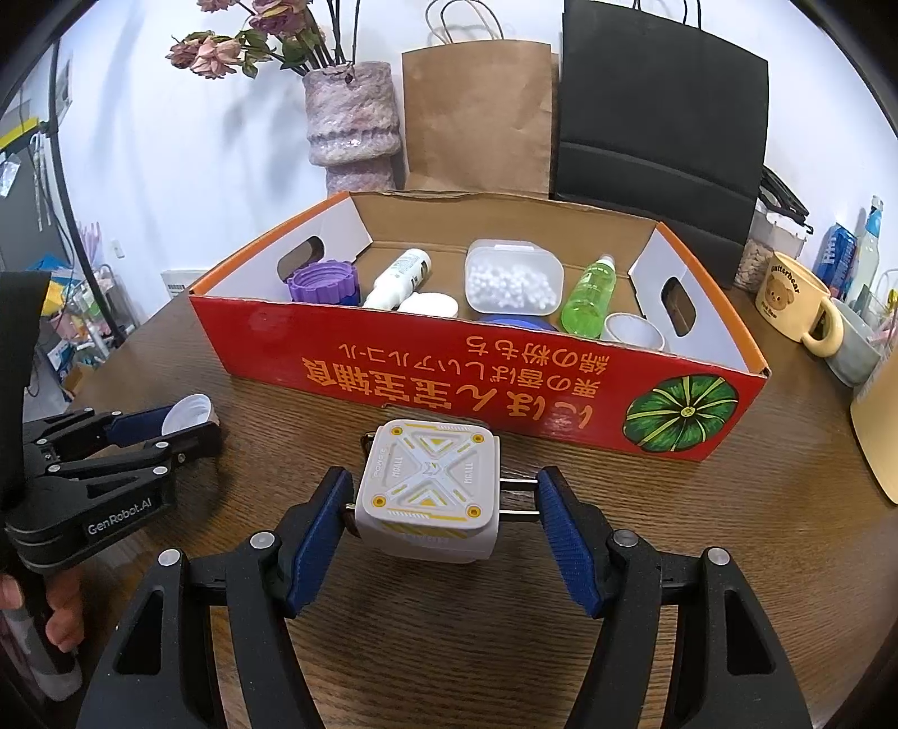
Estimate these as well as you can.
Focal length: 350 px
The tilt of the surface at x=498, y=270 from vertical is 31 deg.
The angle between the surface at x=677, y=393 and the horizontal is 88 deg.
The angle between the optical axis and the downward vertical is 49 deg.
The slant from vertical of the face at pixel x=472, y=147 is 7 deg.
